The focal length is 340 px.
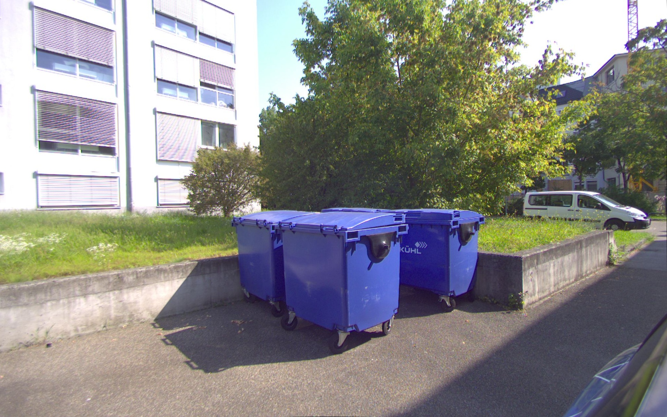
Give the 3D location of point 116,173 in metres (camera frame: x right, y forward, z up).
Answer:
(-9.25, 14.98, 1.29)

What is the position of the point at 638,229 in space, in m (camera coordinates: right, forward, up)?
(12.50, 13.94, -0.96)

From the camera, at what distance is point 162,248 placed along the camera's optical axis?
6084 mm

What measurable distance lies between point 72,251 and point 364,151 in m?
6.48

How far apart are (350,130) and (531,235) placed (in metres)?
4.88

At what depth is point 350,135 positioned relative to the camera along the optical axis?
806 centimetres

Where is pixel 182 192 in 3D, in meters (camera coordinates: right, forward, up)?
(-7.31, 17.16, 0.56)

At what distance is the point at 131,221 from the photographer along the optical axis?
9.34 metres

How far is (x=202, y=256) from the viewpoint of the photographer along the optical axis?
17.6 ft

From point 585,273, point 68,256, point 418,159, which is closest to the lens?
point 68,256

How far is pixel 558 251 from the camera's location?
5524 mm

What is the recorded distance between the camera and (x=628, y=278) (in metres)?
6.45

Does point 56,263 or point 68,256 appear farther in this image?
point 68,256

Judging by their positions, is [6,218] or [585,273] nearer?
[585,273]

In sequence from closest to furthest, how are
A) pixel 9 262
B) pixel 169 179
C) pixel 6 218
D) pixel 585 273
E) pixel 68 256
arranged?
pixel 9 262 < pixel 68 256 < pixel 585 273 < pixel 6 218 < pixel 169 179

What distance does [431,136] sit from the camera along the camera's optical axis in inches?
334

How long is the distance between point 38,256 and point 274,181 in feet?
19.8

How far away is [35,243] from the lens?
5273mm

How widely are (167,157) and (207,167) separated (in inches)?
177

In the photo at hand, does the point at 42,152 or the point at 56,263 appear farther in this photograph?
the point at 42,152

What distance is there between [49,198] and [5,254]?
445 inches

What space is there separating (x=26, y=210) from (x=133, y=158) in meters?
5.60

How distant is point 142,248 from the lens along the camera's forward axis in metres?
6.02
